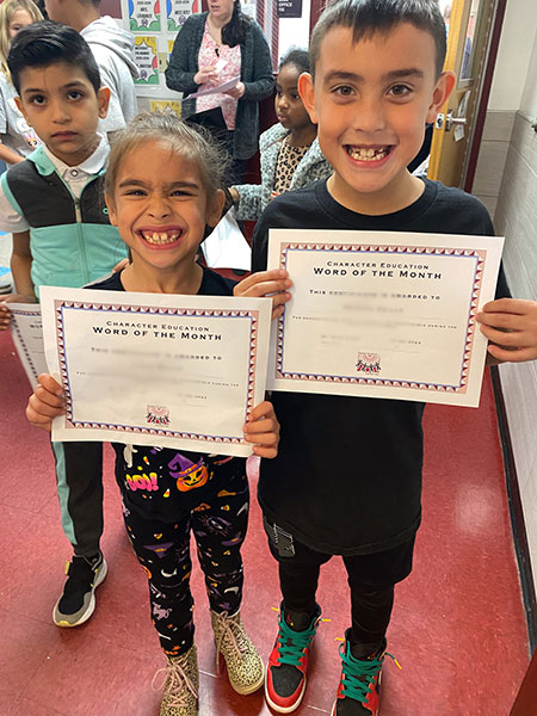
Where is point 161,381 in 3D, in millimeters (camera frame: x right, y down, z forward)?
(-164, 36, 818)

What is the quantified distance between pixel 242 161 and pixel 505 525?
274 cm

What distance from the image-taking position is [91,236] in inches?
45.6

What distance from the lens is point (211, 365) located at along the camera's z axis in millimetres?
798

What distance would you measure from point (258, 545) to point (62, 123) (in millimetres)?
1196

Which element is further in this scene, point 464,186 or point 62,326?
point 464,186

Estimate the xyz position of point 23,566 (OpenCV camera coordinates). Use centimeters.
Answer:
(-68, 58, 148)

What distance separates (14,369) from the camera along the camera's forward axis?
243 centimetres

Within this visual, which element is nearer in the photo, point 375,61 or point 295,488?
point 375,61

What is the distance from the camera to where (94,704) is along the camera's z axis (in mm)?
1153

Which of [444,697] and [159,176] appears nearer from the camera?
[159,176]

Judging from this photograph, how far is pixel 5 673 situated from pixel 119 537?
440 mm

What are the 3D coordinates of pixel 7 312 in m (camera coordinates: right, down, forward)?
(-0.49, -0.09, 1.00)

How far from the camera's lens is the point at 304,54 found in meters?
1.78

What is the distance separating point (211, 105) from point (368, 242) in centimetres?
282

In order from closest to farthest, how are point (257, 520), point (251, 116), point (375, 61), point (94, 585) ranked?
point (375, 61)
point (94, 585)
point (257, 520)
point (251, 116)

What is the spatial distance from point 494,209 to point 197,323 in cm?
336

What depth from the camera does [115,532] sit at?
1.60m

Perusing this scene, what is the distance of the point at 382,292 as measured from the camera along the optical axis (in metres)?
0.74

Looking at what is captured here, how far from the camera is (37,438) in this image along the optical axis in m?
1.99

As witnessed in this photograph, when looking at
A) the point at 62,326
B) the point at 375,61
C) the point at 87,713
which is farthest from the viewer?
the point at 87,713

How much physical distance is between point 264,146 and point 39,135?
1069 millimetres

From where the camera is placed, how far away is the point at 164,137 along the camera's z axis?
2.76 ft
